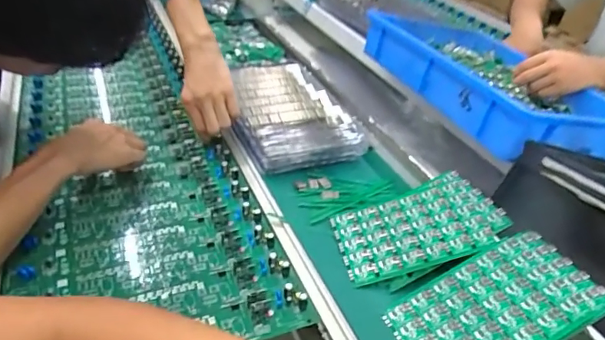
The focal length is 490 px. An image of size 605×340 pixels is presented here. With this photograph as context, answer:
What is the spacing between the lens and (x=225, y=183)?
653 mm

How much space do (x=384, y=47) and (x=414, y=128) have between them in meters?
0.19

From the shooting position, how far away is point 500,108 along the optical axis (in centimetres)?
62.6

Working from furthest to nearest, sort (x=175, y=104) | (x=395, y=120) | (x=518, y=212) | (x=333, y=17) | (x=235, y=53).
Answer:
1. (x=333, y=17)
2. (x=395, y=120)
3. (x=235, y=53)
4. (x=175, y=104)
5. (x=518, y=212)

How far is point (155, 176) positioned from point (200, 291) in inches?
8.76

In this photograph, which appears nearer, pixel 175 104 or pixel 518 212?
pixel 518 212

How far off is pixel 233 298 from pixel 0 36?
33.6 cm

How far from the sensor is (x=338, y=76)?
1355mm

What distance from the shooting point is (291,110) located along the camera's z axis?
29.74 inches

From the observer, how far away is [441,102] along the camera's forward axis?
743 mm

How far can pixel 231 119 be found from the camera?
0.70 metres

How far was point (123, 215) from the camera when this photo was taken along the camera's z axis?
0.60 m

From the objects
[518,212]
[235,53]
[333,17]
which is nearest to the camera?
[518,212]

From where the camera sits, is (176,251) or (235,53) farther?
(235,53)

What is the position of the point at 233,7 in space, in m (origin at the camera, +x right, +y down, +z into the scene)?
(-0.174, -0.409, 1.229)

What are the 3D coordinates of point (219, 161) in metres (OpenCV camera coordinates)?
(-0.117, -0.012, 0.687)

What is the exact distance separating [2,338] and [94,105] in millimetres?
646

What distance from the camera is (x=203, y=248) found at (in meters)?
0.56

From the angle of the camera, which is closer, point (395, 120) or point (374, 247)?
point (374, 247)

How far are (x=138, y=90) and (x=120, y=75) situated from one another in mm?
93

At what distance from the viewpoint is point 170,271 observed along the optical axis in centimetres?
53.2

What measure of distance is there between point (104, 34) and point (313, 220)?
31.0 cm

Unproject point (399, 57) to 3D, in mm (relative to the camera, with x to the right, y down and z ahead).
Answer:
(165, -192, 824)
